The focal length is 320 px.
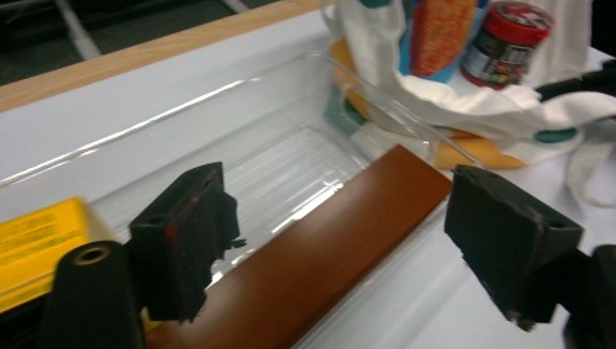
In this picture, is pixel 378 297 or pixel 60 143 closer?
pixel 378 297

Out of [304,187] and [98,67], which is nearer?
[304,187]

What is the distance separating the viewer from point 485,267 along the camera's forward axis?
3.17 inches

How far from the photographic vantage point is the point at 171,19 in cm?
159.7

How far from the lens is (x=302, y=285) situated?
6.05 inches

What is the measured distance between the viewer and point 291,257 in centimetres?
16.2

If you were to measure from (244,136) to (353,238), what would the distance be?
16.6 cm

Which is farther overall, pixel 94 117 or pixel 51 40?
pixel 51 40

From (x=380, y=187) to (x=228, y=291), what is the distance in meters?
0.104

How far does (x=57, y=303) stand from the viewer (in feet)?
0.174

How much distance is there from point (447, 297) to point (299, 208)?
4.83 inches

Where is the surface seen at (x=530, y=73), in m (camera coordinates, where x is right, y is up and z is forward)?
(0.254, 0.115, 0.358)

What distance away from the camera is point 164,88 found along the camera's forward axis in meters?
0.331

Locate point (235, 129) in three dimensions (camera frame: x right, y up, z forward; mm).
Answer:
(-68, 43, 301)

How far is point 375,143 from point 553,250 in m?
0.220

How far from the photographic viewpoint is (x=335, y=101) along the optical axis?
0.310 m

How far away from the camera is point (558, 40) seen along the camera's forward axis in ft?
1.142

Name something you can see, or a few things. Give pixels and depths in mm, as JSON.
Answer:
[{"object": "brown bar", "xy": [320, 254], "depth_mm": 164}]
